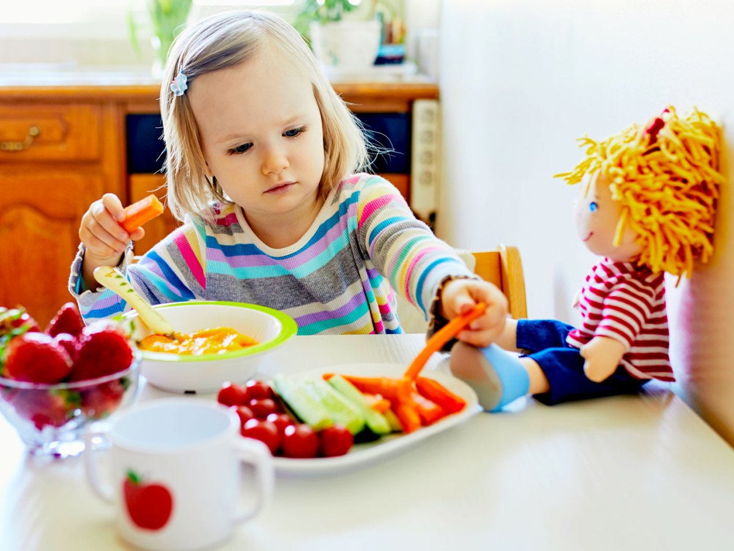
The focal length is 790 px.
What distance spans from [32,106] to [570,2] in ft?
5.35

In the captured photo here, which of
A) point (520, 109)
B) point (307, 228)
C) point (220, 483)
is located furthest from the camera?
point (520, 109)

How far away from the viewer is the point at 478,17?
1.74m

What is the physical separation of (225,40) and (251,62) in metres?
0.05

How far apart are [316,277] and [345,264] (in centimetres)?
5

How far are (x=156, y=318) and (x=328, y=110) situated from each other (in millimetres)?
429

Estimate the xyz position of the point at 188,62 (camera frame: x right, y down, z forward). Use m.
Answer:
(-0.23, -0.28, 1.02)

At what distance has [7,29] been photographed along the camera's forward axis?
2762mm

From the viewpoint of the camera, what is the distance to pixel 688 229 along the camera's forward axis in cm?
67

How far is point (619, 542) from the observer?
0.50 m

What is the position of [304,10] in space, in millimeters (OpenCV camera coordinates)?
(-204, -861, 2557)

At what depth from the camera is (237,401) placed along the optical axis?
655 millimetres

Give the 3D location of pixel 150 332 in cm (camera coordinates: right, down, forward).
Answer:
(-23, 6, 83)

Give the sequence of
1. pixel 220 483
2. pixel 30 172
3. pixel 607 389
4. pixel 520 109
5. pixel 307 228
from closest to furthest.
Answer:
1. pixel 220 483
2. pixel 607 389
3. pixel 307 228
4. pixel 520 109
5. pixel 30 172

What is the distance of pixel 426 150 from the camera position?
7.49 feet

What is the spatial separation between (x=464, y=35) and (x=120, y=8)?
1.50 metres

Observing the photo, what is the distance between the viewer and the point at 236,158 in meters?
1.00

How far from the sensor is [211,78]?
39.3 inches

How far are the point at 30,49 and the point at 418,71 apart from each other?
137 cm

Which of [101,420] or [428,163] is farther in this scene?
[428,163]

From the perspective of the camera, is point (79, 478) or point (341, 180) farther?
point (341, 180)

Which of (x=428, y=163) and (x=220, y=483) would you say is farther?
(x=428, y=163)

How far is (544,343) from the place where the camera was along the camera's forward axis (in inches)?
32.1
